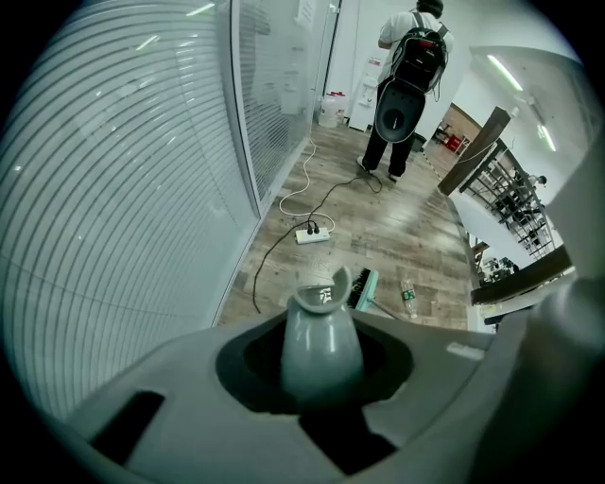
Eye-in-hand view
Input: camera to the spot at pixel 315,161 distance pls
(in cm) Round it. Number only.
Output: 138
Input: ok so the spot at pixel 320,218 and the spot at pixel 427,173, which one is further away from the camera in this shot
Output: spot at pixel 427,173
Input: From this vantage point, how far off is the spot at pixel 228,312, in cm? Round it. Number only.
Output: 66
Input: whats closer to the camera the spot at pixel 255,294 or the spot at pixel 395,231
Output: spot at pixel 255,294
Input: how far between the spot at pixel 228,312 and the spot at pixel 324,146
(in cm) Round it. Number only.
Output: 192
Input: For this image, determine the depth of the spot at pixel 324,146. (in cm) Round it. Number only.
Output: 158
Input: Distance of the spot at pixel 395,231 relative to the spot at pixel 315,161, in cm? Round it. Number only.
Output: 104
